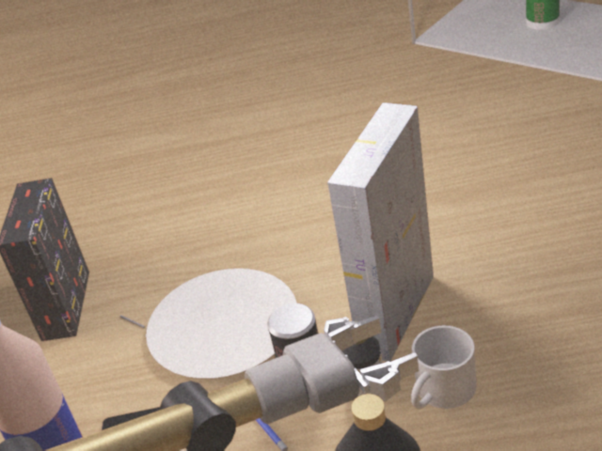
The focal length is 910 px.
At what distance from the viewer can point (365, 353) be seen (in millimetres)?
1211

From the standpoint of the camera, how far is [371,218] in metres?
1.156

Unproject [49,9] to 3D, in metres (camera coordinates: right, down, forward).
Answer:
(-0.710, -0.609, 2.555)

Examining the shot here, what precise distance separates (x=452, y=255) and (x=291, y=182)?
0.369 m

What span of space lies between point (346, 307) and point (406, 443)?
1.775ft

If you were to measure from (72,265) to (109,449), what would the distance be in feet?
2.160

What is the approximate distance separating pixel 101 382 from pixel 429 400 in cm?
49.4

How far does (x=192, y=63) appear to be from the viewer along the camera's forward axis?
84.60 inches

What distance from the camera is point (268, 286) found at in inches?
57.60

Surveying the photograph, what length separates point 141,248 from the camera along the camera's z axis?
5.301ft

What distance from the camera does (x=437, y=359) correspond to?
128.4cm

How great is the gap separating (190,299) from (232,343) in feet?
0.424

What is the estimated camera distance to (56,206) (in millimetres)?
1462

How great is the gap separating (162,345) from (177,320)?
2.34 inches

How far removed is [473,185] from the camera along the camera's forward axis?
160.6 centimetres

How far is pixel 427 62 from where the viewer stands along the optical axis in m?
1.970

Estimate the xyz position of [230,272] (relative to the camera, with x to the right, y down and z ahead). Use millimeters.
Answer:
(-115, 78, 1500)

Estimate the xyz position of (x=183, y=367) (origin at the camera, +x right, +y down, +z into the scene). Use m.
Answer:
(-0.173, 0.211, 1.348)
